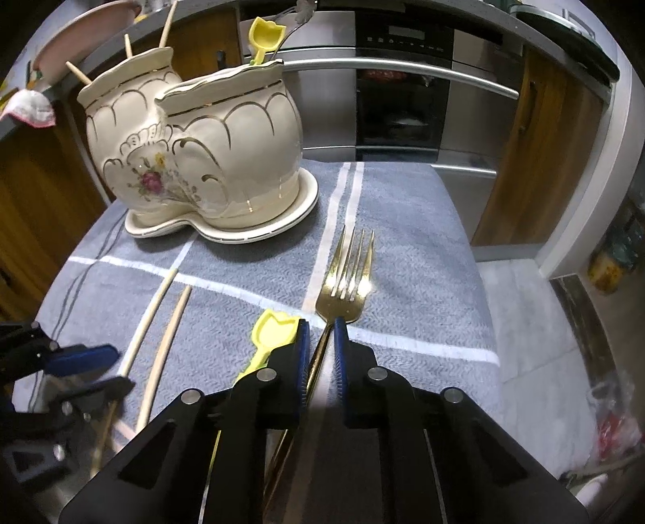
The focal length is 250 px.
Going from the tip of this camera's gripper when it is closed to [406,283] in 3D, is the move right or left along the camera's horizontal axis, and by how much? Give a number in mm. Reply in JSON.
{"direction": "right", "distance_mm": 50}

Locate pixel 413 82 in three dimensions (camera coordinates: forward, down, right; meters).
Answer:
(0.354, -0.349, 0.170)

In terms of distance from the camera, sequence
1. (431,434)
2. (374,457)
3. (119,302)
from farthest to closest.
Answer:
(119,302)
(374,457)
(431,434)

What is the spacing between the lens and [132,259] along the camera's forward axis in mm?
177

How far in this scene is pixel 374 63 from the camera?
0.30 meters

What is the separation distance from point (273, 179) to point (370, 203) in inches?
3.60

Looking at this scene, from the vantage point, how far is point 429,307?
135 millimetres

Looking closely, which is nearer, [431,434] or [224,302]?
[431,434]

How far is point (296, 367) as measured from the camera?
0.276 feet

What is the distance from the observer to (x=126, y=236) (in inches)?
7.76

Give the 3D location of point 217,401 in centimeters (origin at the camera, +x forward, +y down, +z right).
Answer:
(6.9, 4.5, -3.5)

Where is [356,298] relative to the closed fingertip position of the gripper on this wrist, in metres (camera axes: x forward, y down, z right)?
(0.013, -0.018, 0.018)

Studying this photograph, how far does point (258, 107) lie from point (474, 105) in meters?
0.52

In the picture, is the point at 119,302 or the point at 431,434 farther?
the point at 119,302

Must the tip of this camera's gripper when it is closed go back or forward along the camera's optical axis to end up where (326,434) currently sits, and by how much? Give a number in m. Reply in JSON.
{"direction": "back", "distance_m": 0.034}

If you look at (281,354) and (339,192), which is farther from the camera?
(339,192)

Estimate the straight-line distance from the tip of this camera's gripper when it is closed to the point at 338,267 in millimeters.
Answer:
47

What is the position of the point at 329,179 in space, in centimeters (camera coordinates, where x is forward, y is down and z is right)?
(22.4, -8.1, 0.6)

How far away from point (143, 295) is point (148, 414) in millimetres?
91

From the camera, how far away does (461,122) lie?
0.41 meters

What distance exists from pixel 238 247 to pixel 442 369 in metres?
0.16

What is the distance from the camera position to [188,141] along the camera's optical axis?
10.1 centimetres

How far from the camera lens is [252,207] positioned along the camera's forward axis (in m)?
0.14

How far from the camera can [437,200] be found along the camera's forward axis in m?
0.20

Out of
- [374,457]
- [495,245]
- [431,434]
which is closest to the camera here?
[431,434]

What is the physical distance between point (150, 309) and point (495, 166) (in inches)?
28.24

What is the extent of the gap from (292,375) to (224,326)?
0.238 ft
